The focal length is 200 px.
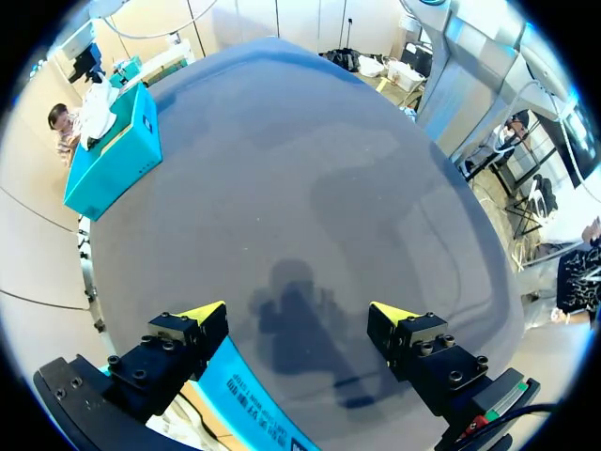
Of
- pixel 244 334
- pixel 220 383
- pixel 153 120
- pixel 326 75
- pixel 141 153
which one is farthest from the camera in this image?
pixel 326 75

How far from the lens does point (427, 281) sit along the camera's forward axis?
11.97 inches

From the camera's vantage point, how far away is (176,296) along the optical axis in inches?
11.77

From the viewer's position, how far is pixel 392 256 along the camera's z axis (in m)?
0.320

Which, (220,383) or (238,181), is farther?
(238,181)

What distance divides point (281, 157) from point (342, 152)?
0.419 feet

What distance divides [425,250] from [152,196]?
1.947 feet

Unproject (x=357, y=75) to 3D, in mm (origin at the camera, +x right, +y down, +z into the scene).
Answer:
(674, -1782, 1715)

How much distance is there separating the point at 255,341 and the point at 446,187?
1.670 ft

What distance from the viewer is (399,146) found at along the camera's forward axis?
398mm

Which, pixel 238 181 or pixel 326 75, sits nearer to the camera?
pixel 238 181

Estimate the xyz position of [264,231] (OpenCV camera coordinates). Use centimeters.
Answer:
(-5.9, 0.3, 33.6)

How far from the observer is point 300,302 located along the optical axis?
300 millimetres

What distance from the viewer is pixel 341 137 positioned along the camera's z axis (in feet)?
1.319

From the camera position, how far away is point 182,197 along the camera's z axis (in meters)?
0.360

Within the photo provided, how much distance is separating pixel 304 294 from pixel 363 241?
0.135 metres

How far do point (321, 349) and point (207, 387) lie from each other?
18.9 centimetres

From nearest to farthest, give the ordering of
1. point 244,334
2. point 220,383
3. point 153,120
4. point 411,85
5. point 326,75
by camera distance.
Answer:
point 220,383 < point 244,334 < point 153,120 < point 326,75 < point 411,85

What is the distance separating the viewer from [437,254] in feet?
1.048

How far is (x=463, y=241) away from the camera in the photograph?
32.6cm

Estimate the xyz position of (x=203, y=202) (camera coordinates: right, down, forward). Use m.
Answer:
(-0.188, -0.053, 0.356)

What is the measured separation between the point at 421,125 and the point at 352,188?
2.230 ft

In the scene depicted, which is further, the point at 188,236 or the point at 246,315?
the point at 188,236
